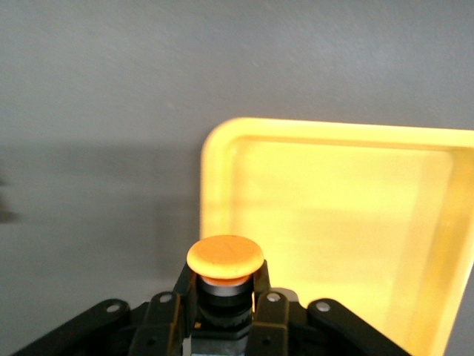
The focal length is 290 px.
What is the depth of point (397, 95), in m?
0.257
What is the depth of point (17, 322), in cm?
32.8
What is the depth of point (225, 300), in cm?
12.9
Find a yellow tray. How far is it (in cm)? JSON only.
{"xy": [358, 211], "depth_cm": 28.7}
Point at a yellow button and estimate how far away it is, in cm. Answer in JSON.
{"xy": [226, 257], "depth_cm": 13.1}
